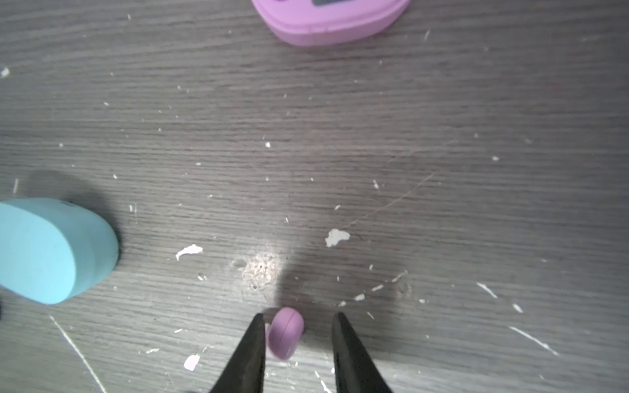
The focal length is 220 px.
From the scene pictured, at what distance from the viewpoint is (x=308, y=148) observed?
0.315 feet

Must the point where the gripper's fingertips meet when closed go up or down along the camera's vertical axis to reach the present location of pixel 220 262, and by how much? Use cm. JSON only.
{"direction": "up", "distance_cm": 2.1}

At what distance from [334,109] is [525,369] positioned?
0.432 ft

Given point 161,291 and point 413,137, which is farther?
point 161,291

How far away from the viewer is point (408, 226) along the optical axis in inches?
3.68

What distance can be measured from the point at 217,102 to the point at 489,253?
0.131 m

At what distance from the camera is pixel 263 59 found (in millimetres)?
94

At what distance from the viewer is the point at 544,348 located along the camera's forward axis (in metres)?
0.091

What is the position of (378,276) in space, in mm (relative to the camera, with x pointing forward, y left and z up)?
(99, -34, -33)

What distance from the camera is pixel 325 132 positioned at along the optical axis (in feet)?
0.308

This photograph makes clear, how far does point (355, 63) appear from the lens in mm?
88

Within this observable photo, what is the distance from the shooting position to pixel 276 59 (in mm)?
93

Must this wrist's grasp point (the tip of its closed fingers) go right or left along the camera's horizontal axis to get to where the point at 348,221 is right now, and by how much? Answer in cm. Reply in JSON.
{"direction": "right", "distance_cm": 1.9}

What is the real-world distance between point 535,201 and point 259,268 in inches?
4.63

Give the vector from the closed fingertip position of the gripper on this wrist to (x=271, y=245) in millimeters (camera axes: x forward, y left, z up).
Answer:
(10, 16, 29)

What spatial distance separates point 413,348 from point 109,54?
19.3cm

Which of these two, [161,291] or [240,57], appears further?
[161,291]

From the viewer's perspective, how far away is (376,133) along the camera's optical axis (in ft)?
0.298

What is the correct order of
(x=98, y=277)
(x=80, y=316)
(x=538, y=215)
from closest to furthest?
1. (x=538, y=215)
2. (x=98, y=277)
3. (x=80, y=316)

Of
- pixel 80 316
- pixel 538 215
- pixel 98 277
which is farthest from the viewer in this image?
pixel 80 316

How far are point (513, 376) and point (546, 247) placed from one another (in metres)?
0.055

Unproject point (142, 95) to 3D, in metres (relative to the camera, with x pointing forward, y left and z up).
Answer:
(0.106, 0.077, 0.046)

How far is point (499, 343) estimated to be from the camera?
94 millimetres

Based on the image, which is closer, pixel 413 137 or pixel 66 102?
pixel 413 137

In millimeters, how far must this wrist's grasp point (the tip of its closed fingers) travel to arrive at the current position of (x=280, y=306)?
18

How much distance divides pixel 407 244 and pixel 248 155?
3.13 inches

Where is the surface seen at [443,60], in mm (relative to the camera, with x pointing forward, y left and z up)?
(83, -53, 49)
